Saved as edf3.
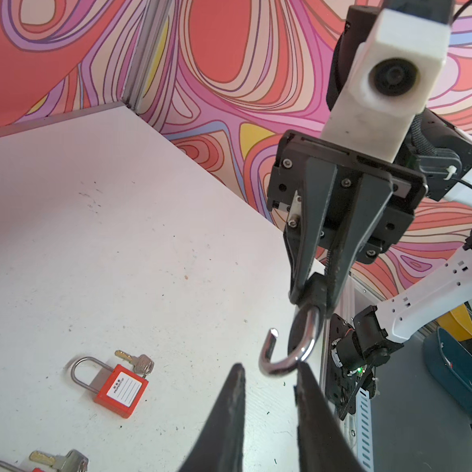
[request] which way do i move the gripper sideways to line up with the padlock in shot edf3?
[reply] left
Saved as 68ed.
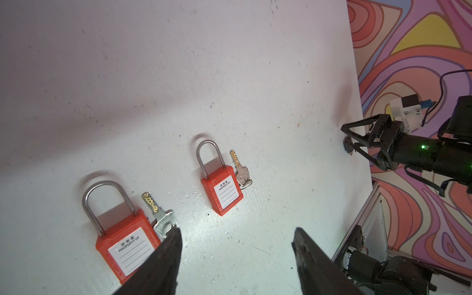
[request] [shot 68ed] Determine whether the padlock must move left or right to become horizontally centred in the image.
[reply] right
